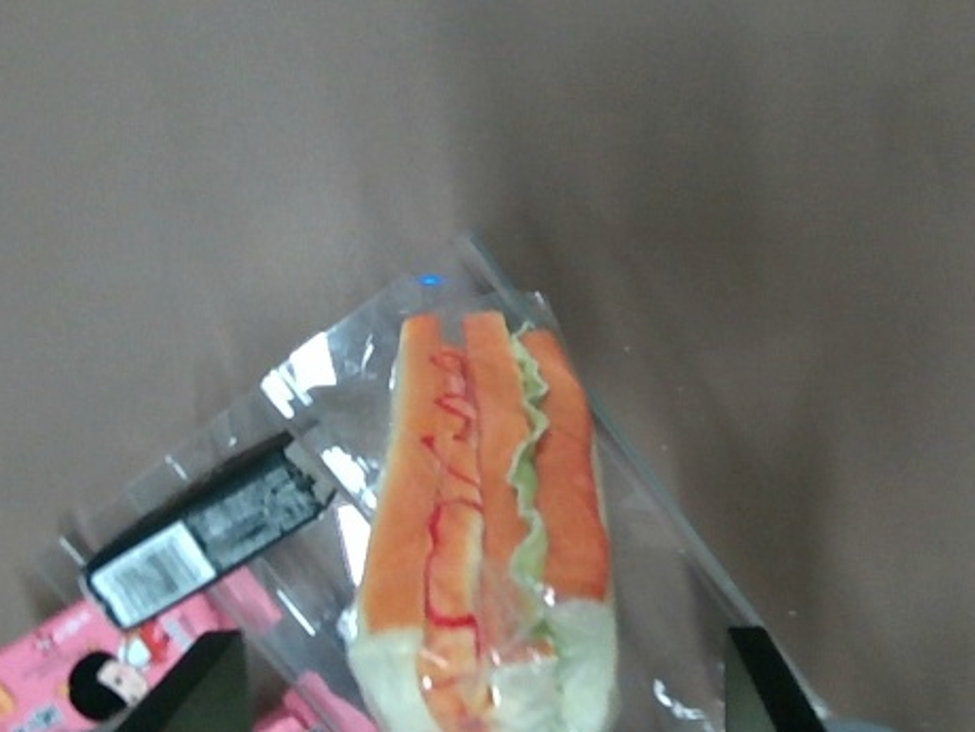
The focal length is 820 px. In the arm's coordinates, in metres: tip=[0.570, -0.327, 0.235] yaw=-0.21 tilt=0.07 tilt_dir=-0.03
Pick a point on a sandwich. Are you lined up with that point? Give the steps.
Sandwich: pixel (483, 557)
Spot straight below the gripper: (493, 636)
Gap right in the picture ≈ -0.001 m
Gap up in the picture ≈ 0.015 m
Picture right, in the arm's axes = (cos(yaw), sin(yaw)) = (cos(-0.21), sin(-0.21)) = (0.978, -0.208)
Picture up, in the arm's axes = (-sin(yaw), cos(yaw)) = (0.208, 0.978)
Move = gap right * picture right + gap up * picture up = -0.001 * (0.978, -0.208) + 0.015 * (0.208, 0.978) = (0.002, 0.015) m
Goal = tip + move = (0.570, -0.327) + (0.002, 0.015) = (0.572, -0.312) m
Length of the move = sqrt(0.002^2 + 0.015^2) = 0.015 m
Lined up (within 0.02 m)? 0.015 < 0.02, so yes
